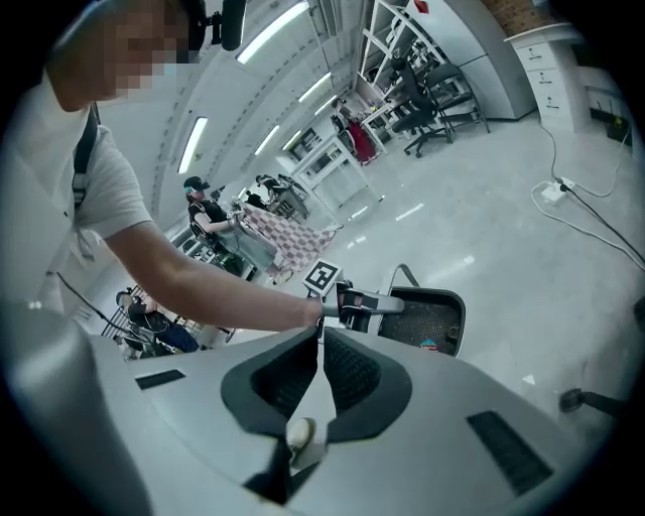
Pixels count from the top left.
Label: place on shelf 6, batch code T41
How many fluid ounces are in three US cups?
Three US cups hold 24 US fluid ounces.
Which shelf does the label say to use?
Shelf 6
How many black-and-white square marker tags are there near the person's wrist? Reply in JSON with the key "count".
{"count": 1}
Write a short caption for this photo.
People at work in a bright workshop
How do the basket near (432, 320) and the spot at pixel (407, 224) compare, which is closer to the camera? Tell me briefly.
The basket near (432, 320) is closest.
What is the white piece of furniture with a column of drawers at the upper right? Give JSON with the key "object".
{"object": "desk"}
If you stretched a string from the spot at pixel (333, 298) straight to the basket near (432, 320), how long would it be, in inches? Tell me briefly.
The distance is about 13.4 in.
